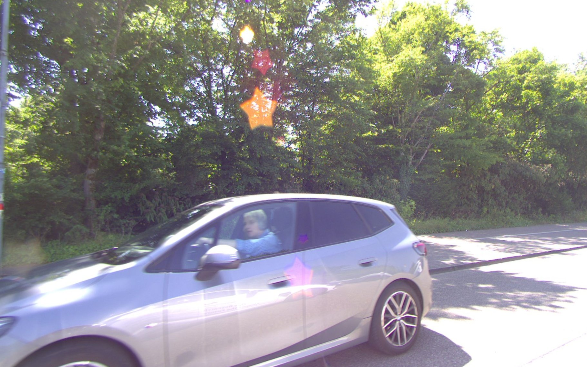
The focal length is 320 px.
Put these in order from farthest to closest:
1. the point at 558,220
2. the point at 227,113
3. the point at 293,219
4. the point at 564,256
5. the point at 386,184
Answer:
the point at 558,220 → the point at 386,184 → the point at 227,113 → the point at 564,256 → the point at 293,219

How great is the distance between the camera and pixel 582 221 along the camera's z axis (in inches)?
738

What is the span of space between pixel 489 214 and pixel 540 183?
7.45 meters

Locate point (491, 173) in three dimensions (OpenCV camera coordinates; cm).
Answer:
(1180, -56, 1907)

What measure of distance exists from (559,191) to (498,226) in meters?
11.0

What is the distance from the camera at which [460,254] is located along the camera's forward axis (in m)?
8.34

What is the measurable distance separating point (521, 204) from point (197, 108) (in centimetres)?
2151

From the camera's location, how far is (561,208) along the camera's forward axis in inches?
852

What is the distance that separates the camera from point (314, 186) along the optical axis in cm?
1407

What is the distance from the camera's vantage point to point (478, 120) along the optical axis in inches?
927

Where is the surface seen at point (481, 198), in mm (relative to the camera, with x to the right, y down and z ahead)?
(10958, 827, 18584)

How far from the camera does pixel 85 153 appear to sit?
8.52 metres

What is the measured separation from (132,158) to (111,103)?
1.66 meters

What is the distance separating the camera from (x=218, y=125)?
9.81 m

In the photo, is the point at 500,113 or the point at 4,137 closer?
the point at 4,137

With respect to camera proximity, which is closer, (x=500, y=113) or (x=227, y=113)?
(x=227, y=113)

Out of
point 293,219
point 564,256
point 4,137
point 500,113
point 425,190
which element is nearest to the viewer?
point 293,219

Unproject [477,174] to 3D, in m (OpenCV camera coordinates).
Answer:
(11.13, -0.50, 19.36)

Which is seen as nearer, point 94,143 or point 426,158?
point 94,143

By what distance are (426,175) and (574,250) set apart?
10.4 m

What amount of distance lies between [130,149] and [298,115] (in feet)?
18.2

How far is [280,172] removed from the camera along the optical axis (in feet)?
39.5

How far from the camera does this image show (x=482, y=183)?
58.3 feet
